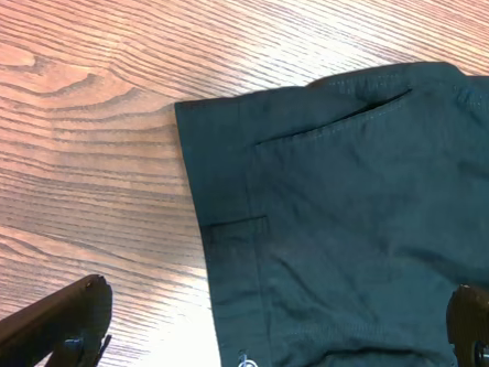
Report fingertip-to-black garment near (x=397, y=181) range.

22.2 centimeters

